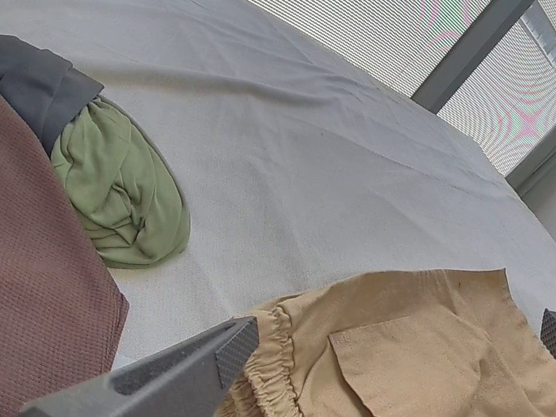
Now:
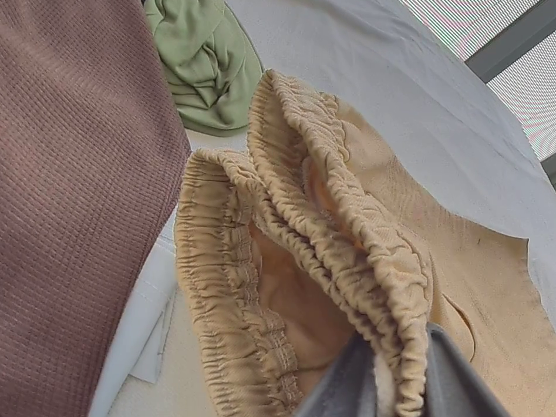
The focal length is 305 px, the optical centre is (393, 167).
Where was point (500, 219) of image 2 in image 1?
[464, 261]
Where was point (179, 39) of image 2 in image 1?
[89, 185]
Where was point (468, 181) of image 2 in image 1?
[423, 232]
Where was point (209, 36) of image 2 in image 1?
[116, 175]
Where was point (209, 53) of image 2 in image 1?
[120, 191]
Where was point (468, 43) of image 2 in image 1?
[417, 73]
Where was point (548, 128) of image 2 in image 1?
[508, 140]
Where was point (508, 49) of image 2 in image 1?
[450, 76]
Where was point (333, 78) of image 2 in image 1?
[261, 167]
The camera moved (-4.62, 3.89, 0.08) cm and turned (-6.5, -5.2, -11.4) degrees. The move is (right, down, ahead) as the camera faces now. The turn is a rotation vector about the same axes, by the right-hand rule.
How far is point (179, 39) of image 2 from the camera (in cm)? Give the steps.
Match in image 1: (89, 185)
Lens distortion: too large to triangulate
Depth ≈ 16.7 cm
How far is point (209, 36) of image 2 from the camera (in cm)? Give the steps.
Match in image 1: (116, 175)
Lens distortion: too large to triangulate
Depth ≈ 18.3 cm
